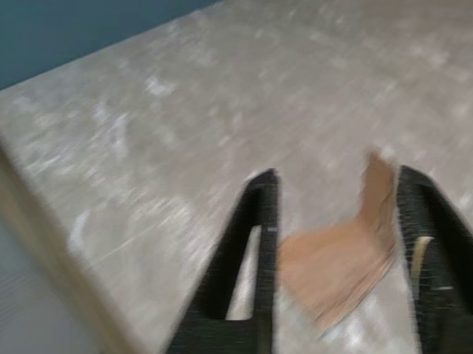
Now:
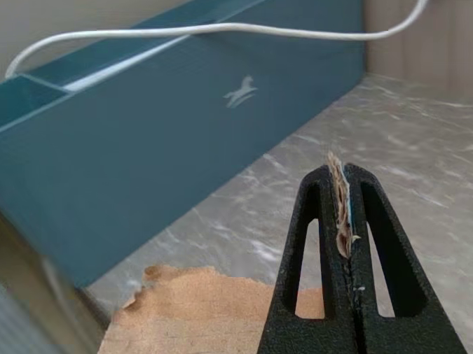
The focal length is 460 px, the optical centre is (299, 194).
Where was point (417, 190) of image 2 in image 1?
[327, 54]
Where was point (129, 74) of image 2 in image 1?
out of view
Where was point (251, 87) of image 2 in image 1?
out of view
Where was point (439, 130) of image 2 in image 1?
[374, 8]
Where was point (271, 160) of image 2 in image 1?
[195, 18]
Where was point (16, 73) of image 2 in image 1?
out of view
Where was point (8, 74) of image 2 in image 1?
out of view
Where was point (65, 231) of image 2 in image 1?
out of view
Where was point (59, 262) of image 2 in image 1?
out of view
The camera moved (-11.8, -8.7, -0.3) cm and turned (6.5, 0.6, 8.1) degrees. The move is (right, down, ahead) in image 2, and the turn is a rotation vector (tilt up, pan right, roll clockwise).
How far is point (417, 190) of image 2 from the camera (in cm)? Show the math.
In image 1: (327, 54)
Lens distortion: small
With the camera's turn undone = (327, 54) rotated by (-6.5, -0.6, -8.1) degrees = (306, 107)
Disparity in x = 306 - 417 = -111 px
Pixels from centre = 306 - 299 = 7 px
Depth = (focal length * move right - pixels from centre * move ahead) / disparity = (460 * (-11.8) - 7 * (-0.3)) / (-111) = (-5428 - (-2.1)) / (-111) = -5425.9 / (-111) = 48.9 cm
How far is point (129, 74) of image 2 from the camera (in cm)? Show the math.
In image 1: out of view, so can't triangulate
Depth by eye ~ 40.8 cm
